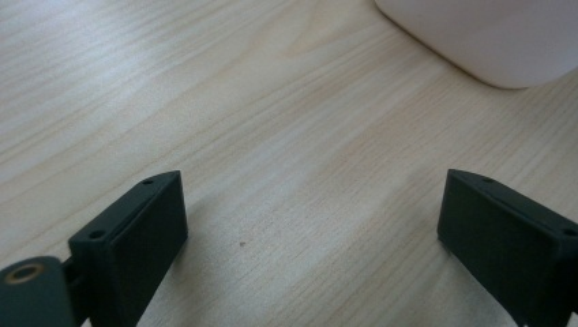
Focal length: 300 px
**Judging from the image, how far is the spot at pixel (40, 215) from the white bin at (477, 37)? If it isn't there, say "N/A".**
18.4 centimeters

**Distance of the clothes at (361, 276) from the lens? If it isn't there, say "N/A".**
N/A

